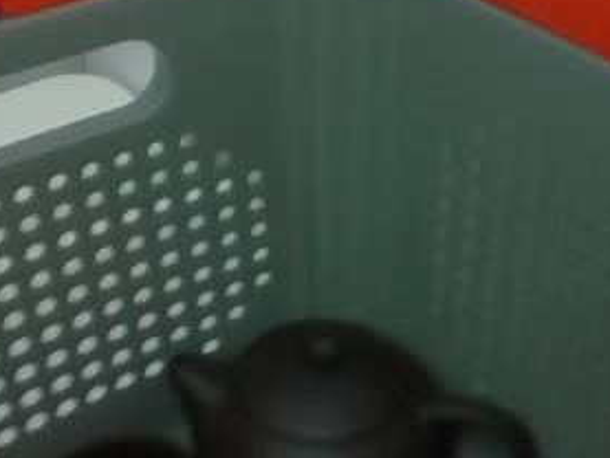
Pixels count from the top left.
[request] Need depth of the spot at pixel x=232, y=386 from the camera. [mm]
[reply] 421 mm or so.
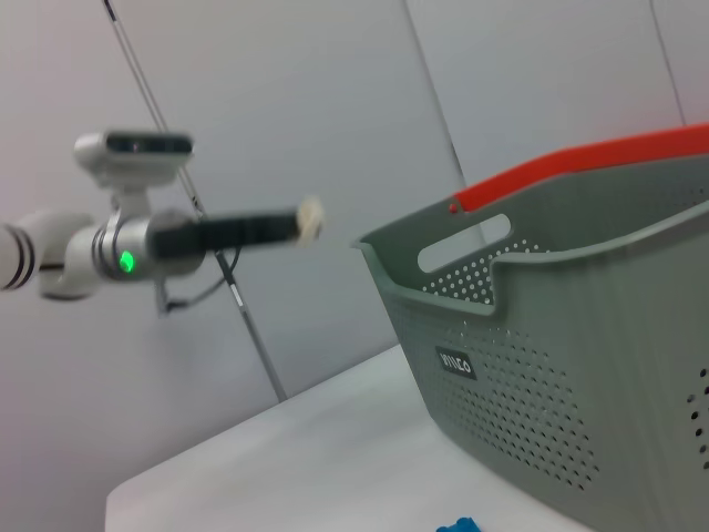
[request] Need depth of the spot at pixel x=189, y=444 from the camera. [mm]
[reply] 884 mm or so.
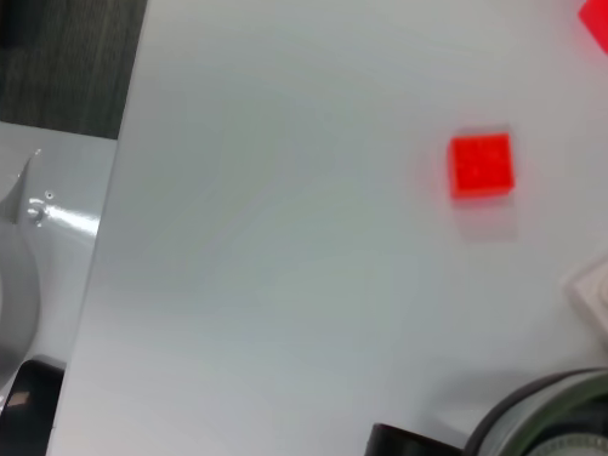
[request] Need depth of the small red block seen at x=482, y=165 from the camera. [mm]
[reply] 211 mm or so.
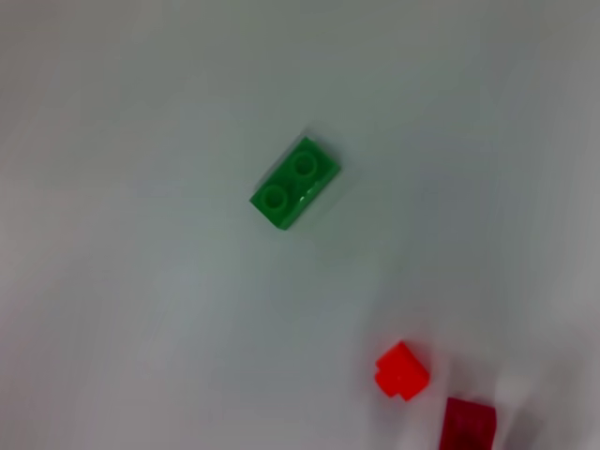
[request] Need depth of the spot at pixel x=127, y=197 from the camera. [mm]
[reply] 236 mm or so.
